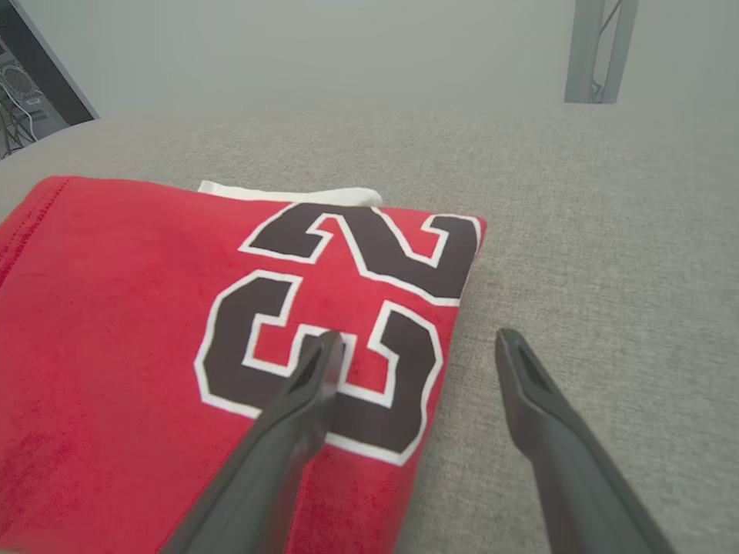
Q1. Find the distance between the surface at (661, 108) and the camera. No need to be exact.
A1. It's about 24 centimetres away.

Q2. Q: distance between the surface at (39, 240) and the surface at (623, 75)? No need to be exact.
A2. Straight line: 61 centimetres.

Q3. What's the distance between the surface at (622, 502) and the surface at (299, 454)? No need to be exact.
A3. roughly 6 centimetres

Q4. Quick one: depth of the surface at (622, 502)? No need to be exact.
A4. I'd estimate 5 centimetres.

Q5. Distance of the surface at (623, 75) from the lens? No need to be exact.
A5. 48 centimetres from the camera.

Q6. What is the distance between the camera and the surface at (39, 240)? No need to be exact.
A6. Somewhere near 17 centimetres.

Q7. Please report the distance between the lens and the surface at (334, 148). No need to be exact.
A7. Its depth is about 29 centimetres.

